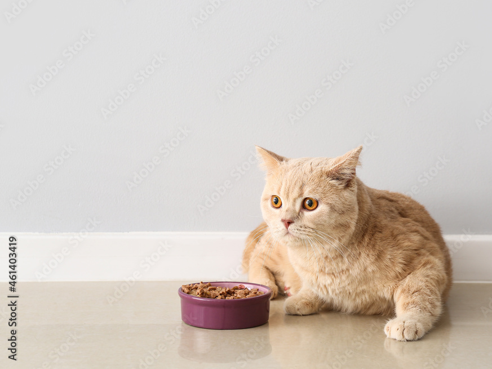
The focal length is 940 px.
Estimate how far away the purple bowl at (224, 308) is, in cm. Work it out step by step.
Edges: (180, 305), (269, 305)
Actual span ~ 10.6 cm
Span in pixels = 269 - 180 = 89 px
Depth = focal length * actual span / span in pixels = 940 * 10.6 / 89 = 112.0 cm
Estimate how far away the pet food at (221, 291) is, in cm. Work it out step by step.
Edges: (181, 288), (263, 293)
Actual span ~ 10.1 cm
Span in pixels = sqrt((263 - 181)**2 + (293 - 288)**2) = 82 px
Depth = focal length * actual span / span in pixels = 940 * 10.1 / 82 = 115.8 cm
